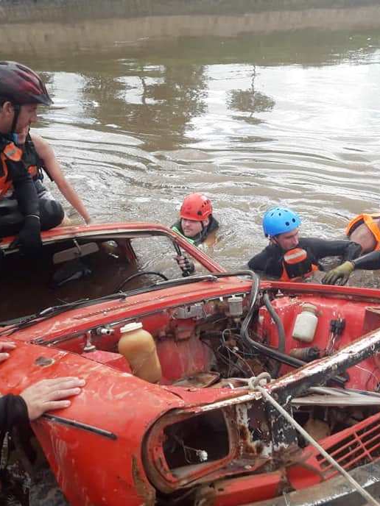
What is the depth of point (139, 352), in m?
3.090
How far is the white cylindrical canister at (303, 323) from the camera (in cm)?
355.5
